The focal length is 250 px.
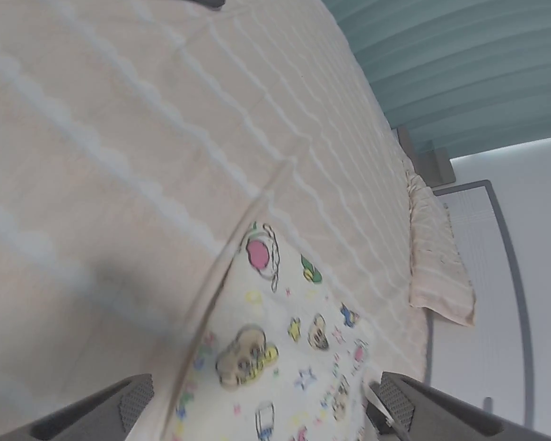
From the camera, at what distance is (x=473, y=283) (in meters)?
0.931

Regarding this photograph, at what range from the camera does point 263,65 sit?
34.2cm

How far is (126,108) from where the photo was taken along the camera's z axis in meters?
0.167

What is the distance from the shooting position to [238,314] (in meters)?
0.191

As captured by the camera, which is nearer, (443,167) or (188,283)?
(188,283)

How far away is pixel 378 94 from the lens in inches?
54.66

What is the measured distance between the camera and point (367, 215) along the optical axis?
523 mm

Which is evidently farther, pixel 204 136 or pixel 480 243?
pixel 480 243

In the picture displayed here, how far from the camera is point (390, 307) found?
0.536 m

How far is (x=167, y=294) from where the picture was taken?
0.157 meters

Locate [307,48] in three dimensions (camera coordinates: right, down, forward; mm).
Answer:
(75, -400, 518)

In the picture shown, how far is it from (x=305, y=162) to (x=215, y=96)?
0.522 ft

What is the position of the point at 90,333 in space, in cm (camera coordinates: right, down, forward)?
(-11.0, 6.3, 11.1)

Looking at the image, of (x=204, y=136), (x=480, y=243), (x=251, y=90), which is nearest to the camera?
(x=204, y=136)

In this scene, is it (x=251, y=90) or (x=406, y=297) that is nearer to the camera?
(x=251, y=90)

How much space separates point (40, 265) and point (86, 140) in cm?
8.8

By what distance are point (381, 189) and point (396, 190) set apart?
21.9cm

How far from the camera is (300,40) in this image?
499 mm

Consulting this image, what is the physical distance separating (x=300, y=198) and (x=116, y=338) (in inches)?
10.21

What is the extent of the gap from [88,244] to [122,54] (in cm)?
16.8

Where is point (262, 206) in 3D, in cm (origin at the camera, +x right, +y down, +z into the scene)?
(-1.3, -1.5, 26.0)

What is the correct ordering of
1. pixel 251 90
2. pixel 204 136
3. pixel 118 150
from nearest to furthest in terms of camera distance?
1. pixel 118 150
2. pixel 204 136
3. pixel 251 90

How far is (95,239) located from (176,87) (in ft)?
0.519
